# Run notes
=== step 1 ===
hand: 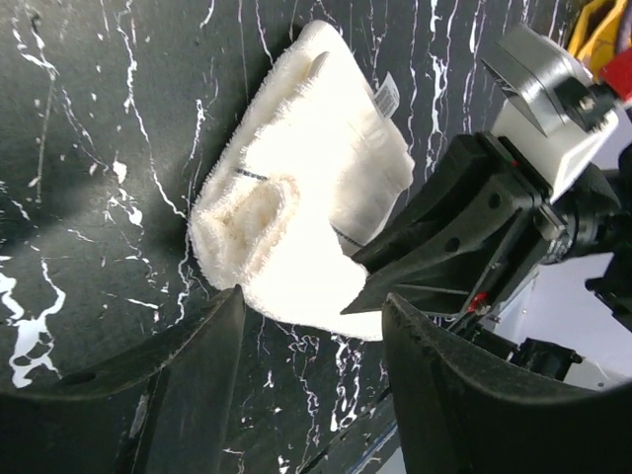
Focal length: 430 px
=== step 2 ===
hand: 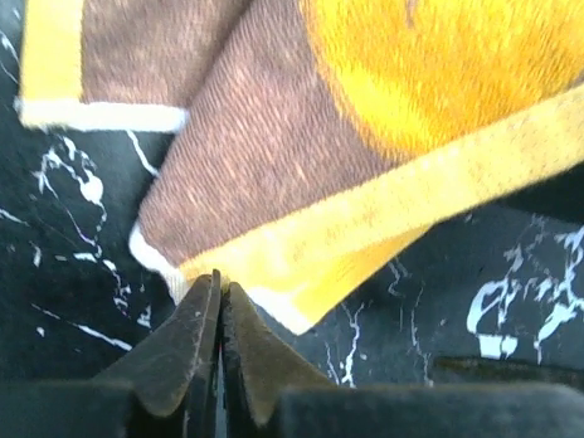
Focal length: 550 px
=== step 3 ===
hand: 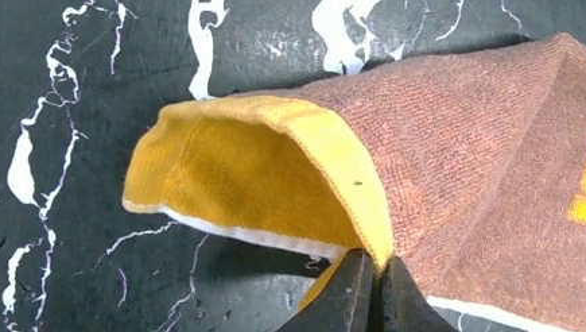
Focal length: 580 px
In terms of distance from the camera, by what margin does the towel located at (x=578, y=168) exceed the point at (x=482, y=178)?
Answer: The towel located at (x=578, y=168) is farther by 4cm.
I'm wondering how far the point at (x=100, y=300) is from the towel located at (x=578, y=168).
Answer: About 21cm, straight-line.
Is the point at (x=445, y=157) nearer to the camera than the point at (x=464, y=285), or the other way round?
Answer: The point at (x=445, y=157).
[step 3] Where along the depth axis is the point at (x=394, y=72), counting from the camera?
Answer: The depth is 21cm.
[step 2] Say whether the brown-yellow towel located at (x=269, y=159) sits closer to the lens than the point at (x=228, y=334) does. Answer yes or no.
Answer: No
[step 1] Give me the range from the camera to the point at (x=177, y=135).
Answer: Approximately 19cm.
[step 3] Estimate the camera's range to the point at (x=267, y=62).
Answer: About 23cm.
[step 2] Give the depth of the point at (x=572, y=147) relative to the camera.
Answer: About 13cm.
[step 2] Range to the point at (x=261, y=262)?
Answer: That's 14cm.
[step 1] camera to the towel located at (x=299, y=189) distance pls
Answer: Maybe 22cm.
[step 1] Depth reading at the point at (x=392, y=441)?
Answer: 52cm, roughly.
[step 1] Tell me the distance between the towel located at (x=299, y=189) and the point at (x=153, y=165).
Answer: I'd say 7cm.
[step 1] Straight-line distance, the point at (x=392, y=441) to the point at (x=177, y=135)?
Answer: It comes to 47cm.
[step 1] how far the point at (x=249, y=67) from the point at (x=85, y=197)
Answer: Around 10cm, point to point.
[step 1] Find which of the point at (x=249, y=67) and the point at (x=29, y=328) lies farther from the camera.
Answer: That would be the point at (x=249, y=67).
